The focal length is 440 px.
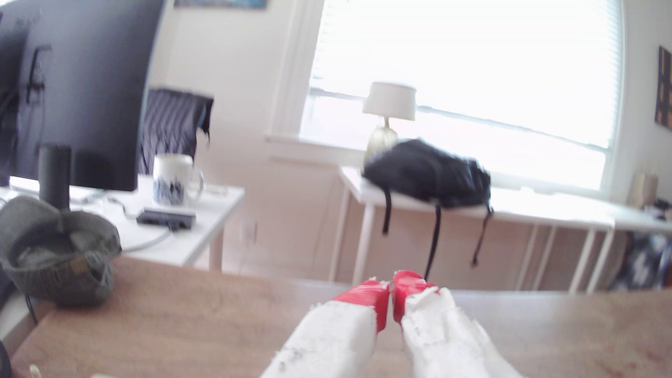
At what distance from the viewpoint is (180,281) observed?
20.58 inches

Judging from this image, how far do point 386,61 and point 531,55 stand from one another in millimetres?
786

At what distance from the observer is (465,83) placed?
2.02 meters

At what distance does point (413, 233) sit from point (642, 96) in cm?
177.3

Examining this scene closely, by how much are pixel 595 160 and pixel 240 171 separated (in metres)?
1.97

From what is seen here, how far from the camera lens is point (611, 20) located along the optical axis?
1958mm

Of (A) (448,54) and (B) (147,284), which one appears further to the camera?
(A) (448,54)

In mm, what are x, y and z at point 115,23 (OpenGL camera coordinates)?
(-439, 322, -613)

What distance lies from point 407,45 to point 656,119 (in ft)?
5.77

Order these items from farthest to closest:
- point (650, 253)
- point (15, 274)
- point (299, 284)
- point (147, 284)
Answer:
point (650, 253)
point (299, 284)
point (147, 284)
point (15, 274)

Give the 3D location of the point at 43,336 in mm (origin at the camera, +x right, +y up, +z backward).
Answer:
(-325, -147, -307)

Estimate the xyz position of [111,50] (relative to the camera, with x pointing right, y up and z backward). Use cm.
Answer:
(-44.5, 27.1, -62.8)

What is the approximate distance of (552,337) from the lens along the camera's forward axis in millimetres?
506

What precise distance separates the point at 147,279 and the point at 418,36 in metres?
1.80

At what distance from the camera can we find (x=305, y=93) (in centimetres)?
197.6

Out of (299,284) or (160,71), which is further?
(160,71)

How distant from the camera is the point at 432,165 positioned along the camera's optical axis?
4.591ft

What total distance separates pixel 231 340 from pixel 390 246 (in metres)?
1.65

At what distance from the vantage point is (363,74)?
1.99m

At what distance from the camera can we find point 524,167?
2133 mm

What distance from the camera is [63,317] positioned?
1.169 ft

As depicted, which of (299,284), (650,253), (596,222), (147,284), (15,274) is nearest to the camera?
(15,274)
